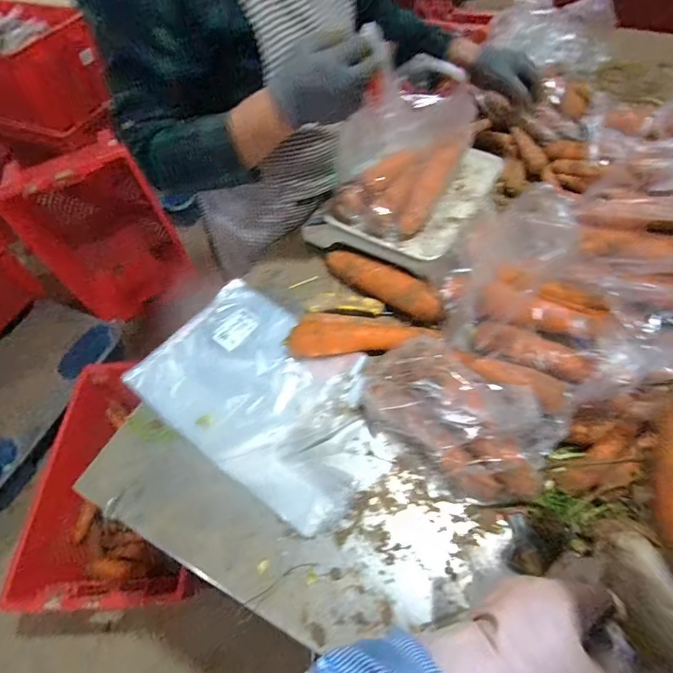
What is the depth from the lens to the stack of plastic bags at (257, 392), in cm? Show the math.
Edge pixels: (184, 324), (374, 483)
Actual size across the view ≈ 36.2 cm
Size in the image = √((374 − 184)² + (483 − 324)²) = 248 px
Focal length ≈ 400 px
Depth = focal length × actual size ÷ size in the image = 400 × 36.2 ÷ 248 = 58.4 cm
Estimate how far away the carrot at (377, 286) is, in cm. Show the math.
Edge pixels: (324, 254), (444, 314)
Actual size across the view ≈ 21.5 cm
Size in the image = √((444 − 324)² + (314 − 254)²) = 134 px
Depth = focal length × actual size ÷ size in the image = 400 × 21.5 ÷ 134 = 64.2 cm
